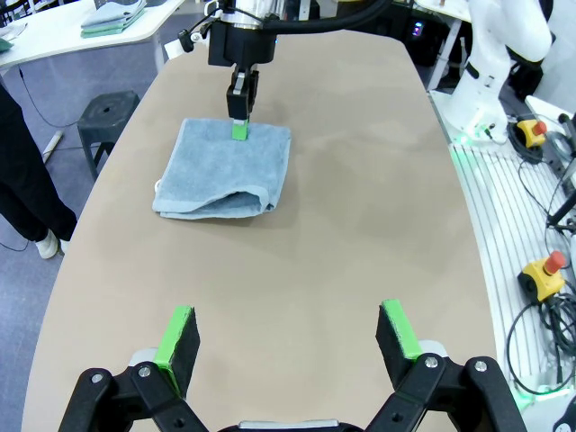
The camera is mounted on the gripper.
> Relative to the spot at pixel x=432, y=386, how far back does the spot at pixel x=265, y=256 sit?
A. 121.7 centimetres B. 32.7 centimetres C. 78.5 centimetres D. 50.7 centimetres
B. 32.7 centimetres
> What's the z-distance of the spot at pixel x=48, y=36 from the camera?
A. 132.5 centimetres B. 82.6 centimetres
B. 82.6 centimetres
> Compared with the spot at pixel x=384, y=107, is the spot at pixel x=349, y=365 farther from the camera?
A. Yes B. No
B. No
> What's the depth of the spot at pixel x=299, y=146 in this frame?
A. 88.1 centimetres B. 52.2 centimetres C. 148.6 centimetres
B. 52.2 centimetres
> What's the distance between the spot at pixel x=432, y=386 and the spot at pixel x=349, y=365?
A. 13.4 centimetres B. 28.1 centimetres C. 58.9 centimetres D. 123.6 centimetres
B. 28.1 centimetres
